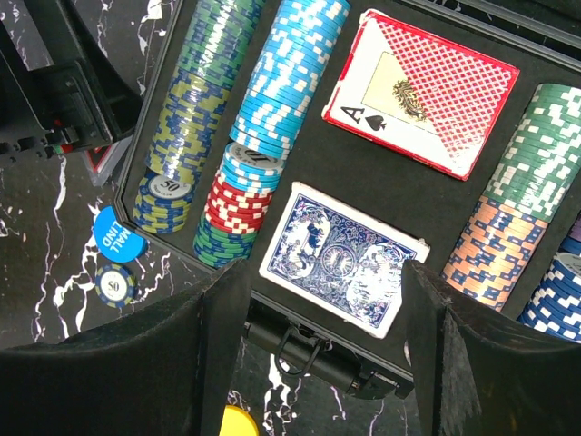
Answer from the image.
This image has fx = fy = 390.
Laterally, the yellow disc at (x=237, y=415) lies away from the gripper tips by 3.3 inches left.
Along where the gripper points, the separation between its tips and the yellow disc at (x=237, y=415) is 0.3 inches.
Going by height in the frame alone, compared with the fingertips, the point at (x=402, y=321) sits lower.
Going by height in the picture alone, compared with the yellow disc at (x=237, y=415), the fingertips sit higher.
